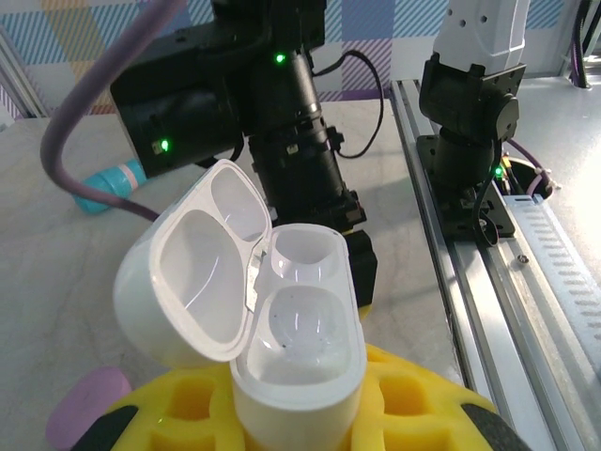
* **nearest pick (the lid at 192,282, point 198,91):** The lid at 192,282.
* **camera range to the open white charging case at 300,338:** 65 millimetres.
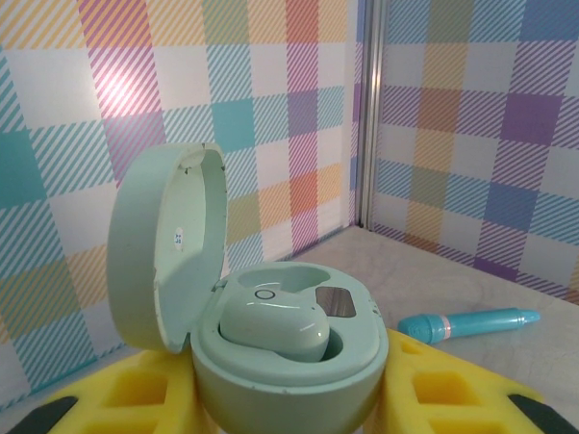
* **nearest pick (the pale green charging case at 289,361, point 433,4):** The pale green charging case at 289,361.
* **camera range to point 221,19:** 584 millimetres.
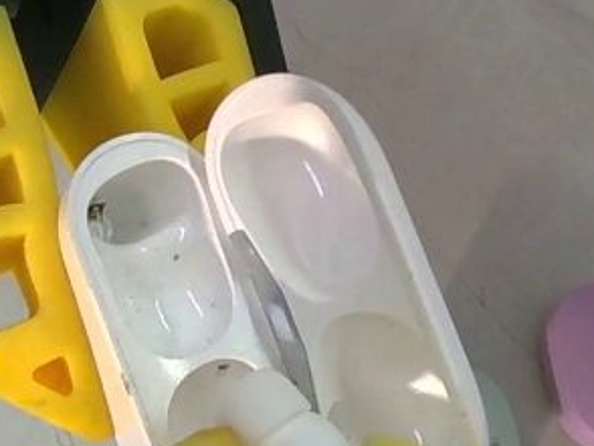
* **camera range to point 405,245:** 95 millimetres.
